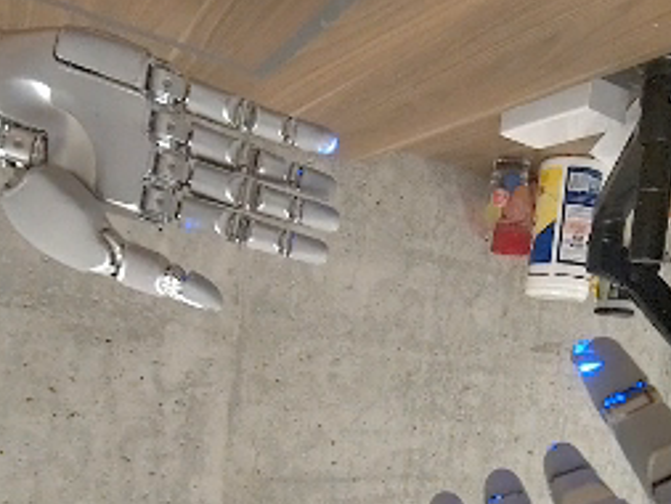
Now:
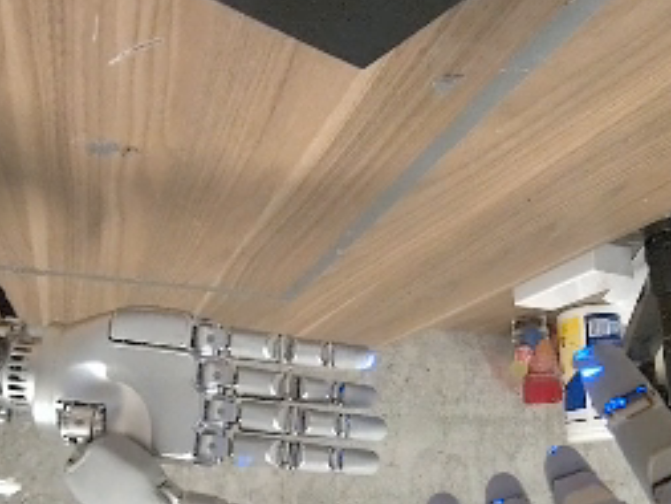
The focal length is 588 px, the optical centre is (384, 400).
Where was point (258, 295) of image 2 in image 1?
[231, 64]
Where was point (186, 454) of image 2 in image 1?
[132, 205]
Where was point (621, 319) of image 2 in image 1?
[602, 176]
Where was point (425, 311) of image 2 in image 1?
[407, 124]
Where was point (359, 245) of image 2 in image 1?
[346, 19]
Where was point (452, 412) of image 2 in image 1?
[418, 246]
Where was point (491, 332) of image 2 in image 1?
[471, 171]
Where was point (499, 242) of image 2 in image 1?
[496, 49]
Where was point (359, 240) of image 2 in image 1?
[347, 12]
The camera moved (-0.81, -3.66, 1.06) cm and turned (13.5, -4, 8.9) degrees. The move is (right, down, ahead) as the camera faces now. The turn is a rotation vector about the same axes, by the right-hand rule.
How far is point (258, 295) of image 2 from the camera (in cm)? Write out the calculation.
In image 1: (231, 64)
Lens distortion: small, but non-square pixels can throw off triangulation
Estimated depth ≈ 72.1 cm
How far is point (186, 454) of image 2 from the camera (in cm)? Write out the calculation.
In image 1: (132, 205)
Lens distortion: small, but non-square pixels can throw off triangulation
Estimated depth ≈ 38.8 cm
